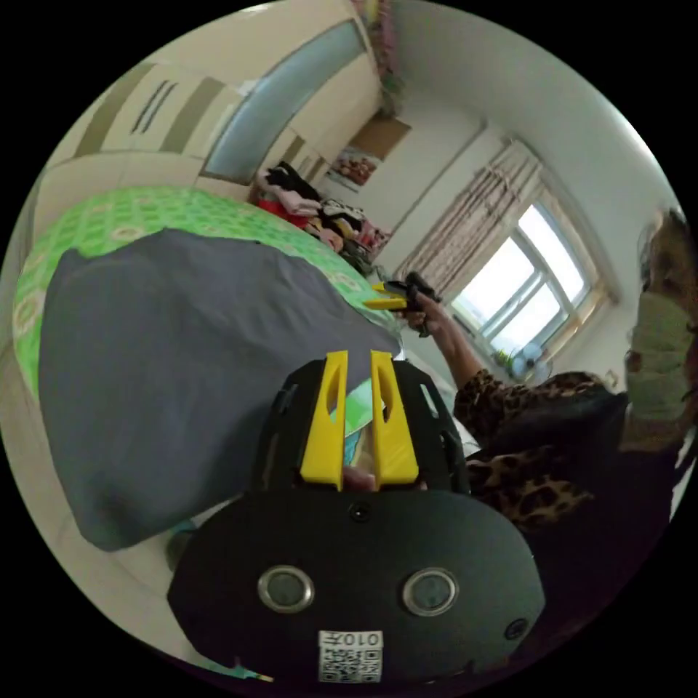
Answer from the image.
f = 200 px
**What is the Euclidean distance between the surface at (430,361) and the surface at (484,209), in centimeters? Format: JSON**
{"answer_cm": 198.6}

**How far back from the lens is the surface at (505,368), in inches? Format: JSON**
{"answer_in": 96.5}

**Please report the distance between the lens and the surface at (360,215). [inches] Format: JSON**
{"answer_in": 70.7}

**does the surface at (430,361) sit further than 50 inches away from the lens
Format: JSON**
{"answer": true}

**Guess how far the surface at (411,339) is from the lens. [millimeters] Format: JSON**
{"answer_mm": 2554}

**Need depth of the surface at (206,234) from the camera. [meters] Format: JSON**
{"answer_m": 0.371}

